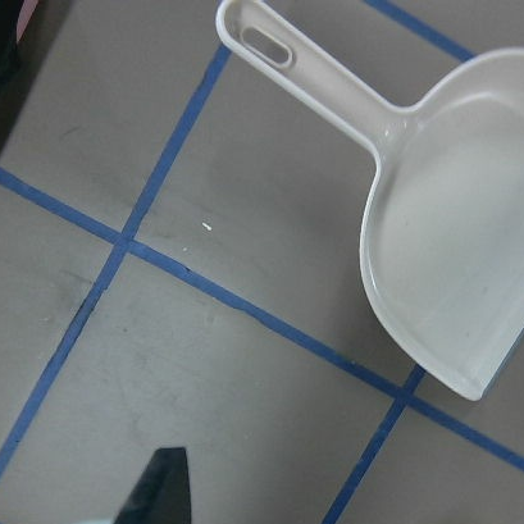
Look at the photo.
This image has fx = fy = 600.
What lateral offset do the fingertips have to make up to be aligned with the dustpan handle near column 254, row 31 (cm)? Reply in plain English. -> In the left-right direction, the dustpan handle near column 254, row 31 is displaced from the claw by 6.3 centimetres to the left.
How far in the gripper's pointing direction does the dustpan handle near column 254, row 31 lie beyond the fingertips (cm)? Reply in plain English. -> For the fingertips to be even with the dustpan handle near column 254, row 31, the arm must advance 26.4 centimetres.
